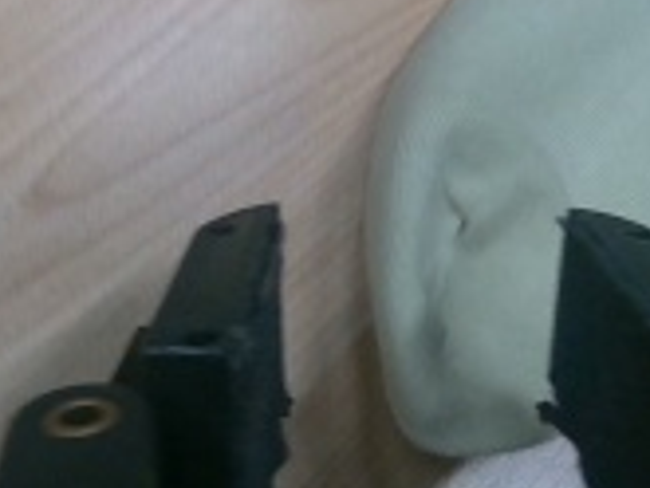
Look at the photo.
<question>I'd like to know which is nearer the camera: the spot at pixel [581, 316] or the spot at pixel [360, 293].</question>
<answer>The spot at pixel [581, 316]</answer>
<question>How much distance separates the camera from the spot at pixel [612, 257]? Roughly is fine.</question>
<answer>Approximately 88 mm</answer>
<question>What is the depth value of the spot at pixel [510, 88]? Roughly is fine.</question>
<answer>Approximately 141 mm</answer>
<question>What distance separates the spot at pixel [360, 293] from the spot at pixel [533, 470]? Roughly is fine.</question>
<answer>Approximately 36 mm</answer>
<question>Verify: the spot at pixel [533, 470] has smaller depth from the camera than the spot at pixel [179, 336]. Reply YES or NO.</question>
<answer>NO</answer>
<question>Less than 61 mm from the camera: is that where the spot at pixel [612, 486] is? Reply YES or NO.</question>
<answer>NO</answer>
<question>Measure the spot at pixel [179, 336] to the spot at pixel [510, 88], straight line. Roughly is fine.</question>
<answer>Approximately 86 mm</answer>
